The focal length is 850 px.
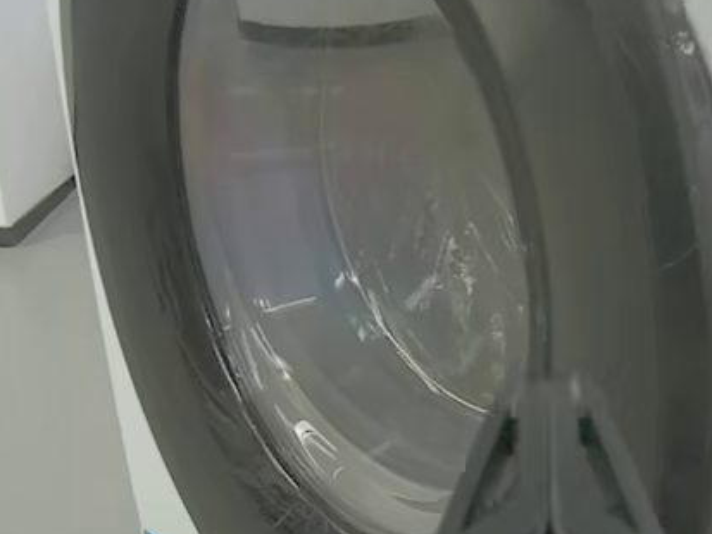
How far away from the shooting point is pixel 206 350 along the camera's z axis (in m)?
0.531

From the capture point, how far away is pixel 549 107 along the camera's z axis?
199 mm

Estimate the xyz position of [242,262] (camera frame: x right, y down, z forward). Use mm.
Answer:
(-65, -3, 521)

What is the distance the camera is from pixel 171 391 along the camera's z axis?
549 millimetres

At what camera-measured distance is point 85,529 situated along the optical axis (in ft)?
3.105

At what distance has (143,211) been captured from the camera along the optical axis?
1.728ft

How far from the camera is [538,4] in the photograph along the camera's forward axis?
0.192 meters

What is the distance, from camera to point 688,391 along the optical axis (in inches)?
7.22

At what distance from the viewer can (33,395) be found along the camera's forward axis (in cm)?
122.8

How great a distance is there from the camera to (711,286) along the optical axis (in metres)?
0.178

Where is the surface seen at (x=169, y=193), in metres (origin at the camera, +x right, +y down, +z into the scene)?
(-0.106, -0.043, 0.517)

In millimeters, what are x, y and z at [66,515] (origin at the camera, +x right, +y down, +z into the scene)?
(-305, 267, 972)
